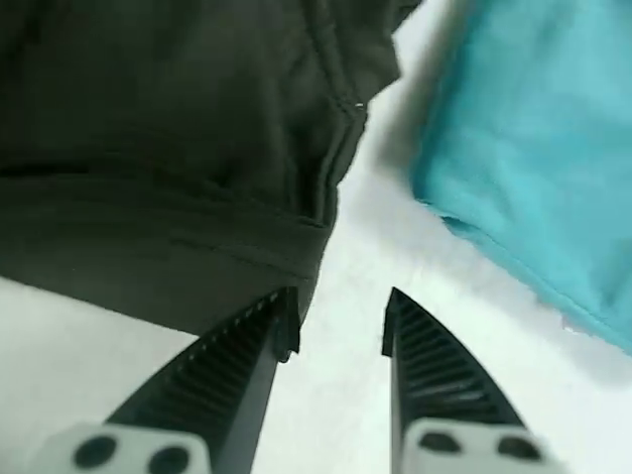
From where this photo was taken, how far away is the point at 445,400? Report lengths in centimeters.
The point at 445,400 sits about 8.6 cm away.
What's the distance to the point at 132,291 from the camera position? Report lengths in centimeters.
I'd say 16.4 cm.
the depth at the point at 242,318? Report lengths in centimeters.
Its depth is about 11.6 cm.
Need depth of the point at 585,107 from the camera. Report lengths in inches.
Its depth is about 6.2 in.
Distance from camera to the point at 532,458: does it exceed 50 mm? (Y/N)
Y
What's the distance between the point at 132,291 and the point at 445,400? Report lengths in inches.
4.7 in
